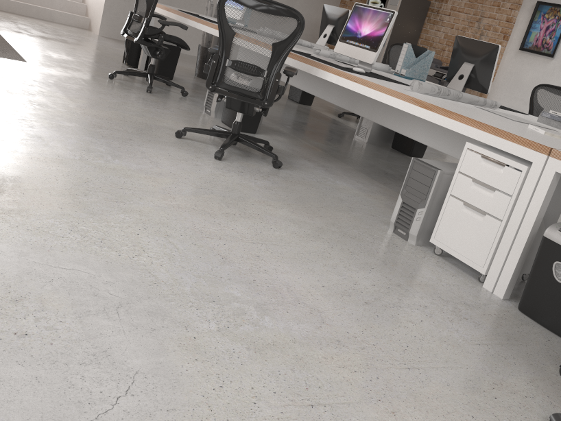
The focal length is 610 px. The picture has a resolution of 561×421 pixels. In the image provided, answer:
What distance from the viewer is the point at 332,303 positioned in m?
2.44

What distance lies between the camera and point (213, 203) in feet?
10.4

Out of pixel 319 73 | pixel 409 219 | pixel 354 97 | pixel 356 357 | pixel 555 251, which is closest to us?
pixel 356 357

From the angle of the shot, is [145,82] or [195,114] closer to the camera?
[195,114]

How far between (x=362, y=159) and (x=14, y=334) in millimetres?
4133

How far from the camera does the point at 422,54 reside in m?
5.62

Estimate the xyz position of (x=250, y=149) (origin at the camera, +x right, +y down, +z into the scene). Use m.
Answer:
(-0.23, -0.46, 4.60)

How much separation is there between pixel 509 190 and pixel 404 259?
622mm

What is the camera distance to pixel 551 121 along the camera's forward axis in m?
4.62

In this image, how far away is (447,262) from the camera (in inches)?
131

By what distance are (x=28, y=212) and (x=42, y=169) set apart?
0.57 meters

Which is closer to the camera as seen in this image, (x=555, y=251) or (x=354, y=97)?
(x=555, y=251)

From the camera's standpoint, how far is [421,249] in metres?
3.44

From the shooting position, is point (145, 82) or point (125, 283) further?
point (145, 82)

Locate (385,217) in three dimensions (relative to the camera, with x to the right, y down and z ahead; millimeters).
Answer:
(661, 40, 3862)

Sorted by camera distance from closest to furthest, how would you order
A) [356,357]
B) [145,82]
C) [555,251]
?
[356,357] → [555,251] → [145,82]

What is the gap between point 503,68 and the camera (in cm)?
834

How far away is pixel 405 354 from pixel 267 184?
1.83m

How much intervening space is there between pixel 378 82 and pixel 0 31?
16.0 feet

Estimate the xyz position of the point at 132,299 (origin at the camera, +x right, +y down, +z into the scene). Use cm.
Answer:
(-50, 30, 203)

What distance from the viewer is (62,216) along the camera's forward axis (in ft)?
8.20

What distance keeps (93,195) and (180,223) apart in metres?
0.43

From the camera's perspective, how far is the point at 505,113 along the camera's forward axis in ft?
14.7
